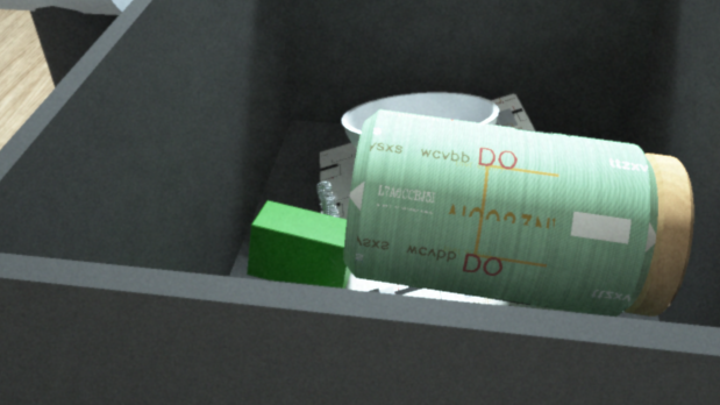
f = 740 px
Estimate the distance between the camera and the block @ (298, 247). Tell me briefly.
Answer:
415 mm, roughly.
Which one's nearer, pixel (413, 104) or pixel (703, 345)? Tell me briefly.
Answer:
Pixel (703, 345) is in front.
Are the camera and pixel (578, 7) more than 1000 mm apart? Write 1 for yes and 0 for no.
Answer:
0
